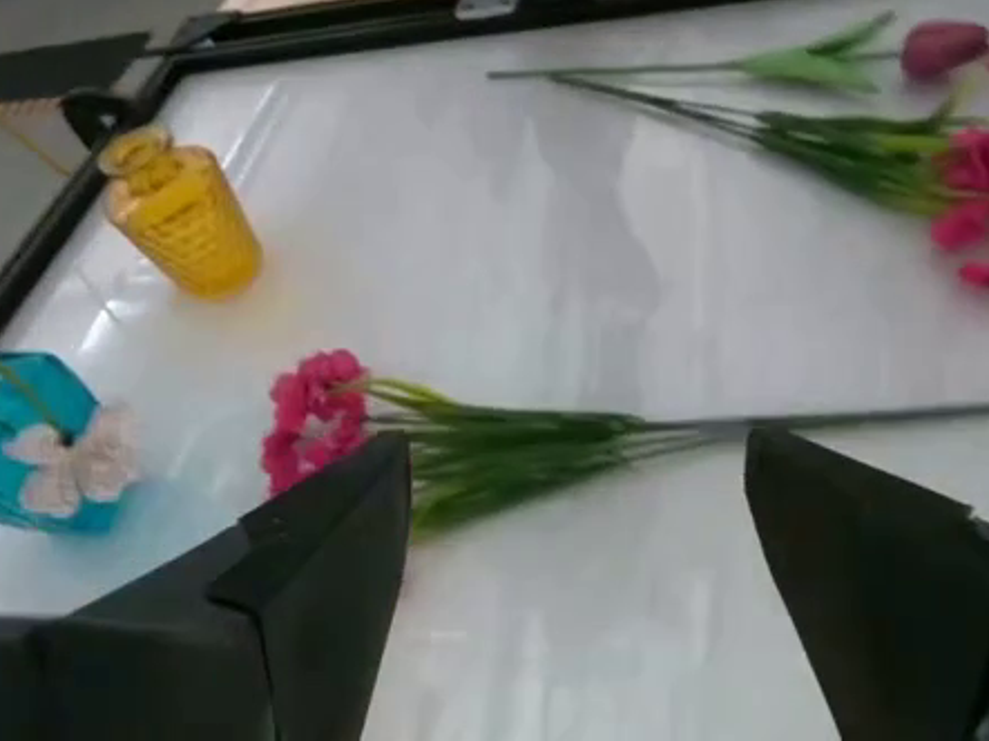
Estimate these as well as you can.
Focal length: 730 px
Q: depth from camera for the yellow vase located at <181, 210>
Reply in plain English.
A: Around 0.437 metres.
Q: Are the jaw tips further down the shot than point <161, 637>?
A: No.
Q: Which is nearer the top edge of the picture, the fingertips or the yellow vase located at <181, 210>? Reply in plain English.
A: The yellow vase located at <181, 210> is nearer the top of the picture than the fingertips.
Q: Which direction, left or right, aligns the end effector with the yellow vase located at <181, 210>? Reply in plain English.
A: Should be left.
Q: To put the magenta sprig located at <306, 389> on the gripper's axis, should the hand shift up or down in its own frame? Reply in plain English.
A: Shift down.
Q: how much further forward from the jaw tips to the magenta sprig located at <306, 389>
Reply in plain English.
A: 0.253 metres.
